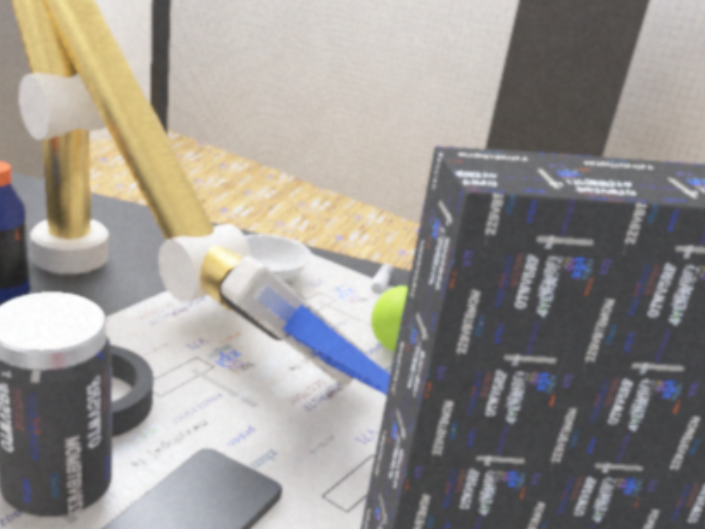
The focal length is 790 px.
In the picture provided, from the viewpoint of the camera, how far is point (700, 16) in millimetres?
2488

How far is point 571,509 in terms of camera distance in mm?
365

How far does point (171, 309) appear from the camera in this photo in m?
0.751

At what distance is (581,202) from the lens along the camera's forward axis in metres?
0.299

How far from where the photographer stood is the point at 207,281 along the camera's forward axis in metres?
0.687

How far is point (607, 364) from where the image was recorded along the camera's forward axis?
1.089 ft
